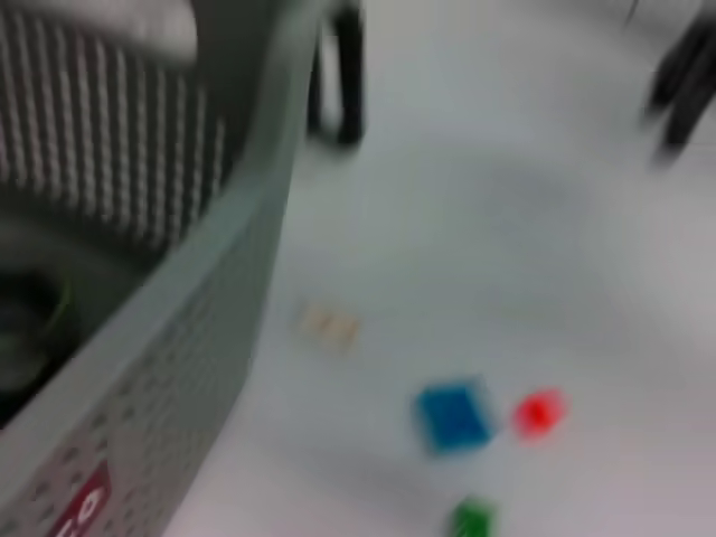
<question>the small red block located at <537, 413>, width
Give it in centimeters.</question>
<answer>2.4 centimeters.</answer>
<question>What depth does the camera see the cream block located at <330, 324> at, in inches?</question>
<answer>15.2 inches.</answer>
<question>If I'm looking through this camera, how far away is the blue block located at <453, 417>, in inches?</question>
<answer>13.9 inches.</answer>
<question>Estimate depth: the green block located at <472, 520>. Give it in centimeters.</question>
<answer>31.4 centimeters.</answer>
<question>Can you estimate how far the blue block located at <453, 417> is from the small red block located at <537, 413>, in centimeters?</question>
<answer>5.1 centimeters.</answer>
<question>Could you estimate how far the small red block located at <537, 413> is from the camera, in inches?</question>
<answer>14.6 inches.</answer>
